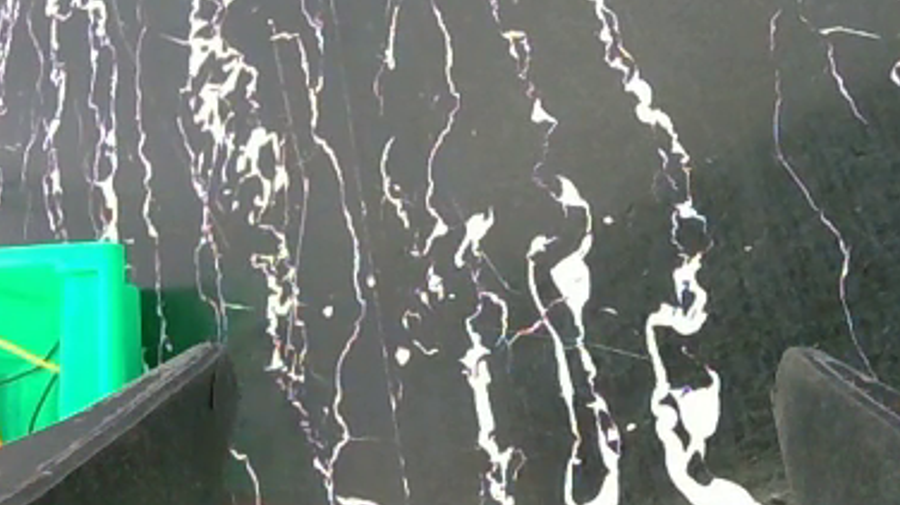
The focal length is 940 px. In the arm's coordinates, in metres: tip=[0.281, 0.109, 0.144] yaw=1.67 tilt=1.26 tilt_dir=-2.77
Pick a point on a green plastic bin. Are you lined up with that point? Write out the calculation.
Green plastic bin: at (61, 300)
Spot straight below the gripper: (837, 429)
Offset right in the picture ≈ -0.341 m
Offset up in the picture ≈ 0.079 m
Picture right, in the arm's axes = (cos(yaw), sin(yaw)) = (cos(1.67), sin(1.67)) = (-0.099, 0.995)
Picture up, in the arm's axes = (-sin(yaw), cos(yaw)) = (-0.995, -0.099)
Move = offset right * picture right + offset up * picture up = -0.341 * (-0.099, 0.995) + 0.079 * (-0.995, -0.099) = (-0.045, -0.347) m
Target = tip + move = (0.281, 0.109) + (-0.045, -0.347) = (0.236, -0.238) m
Distance to move = sqrt((-0.045)^2 + (-0.347)^2) = 0.350 m
Lined up (within 0.02 m)? 0.350 >= 0.02, so no
